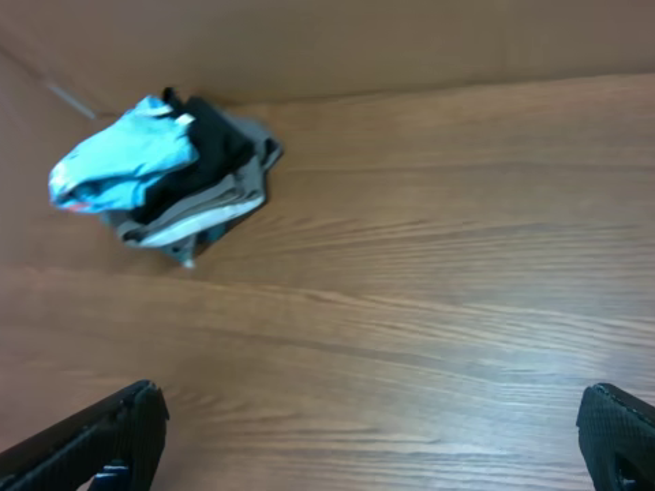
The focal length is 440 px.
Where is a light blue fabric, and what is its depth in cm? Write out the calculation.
Location: (104, 176)
Edges: (62, 208), (192, 117)
Span in the image = sqrt((192 - 62)**2 + (208 - 117)**2) = 159 px
Physical span ~ 24.0 cm
Depth = focal length * physical span / span in the image = 440 * 24.0 / 159 = 66.4 cm
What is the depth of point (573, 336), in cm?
50.4
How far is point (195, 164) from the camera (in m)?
0.672
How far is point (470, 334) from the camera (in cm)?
53.9
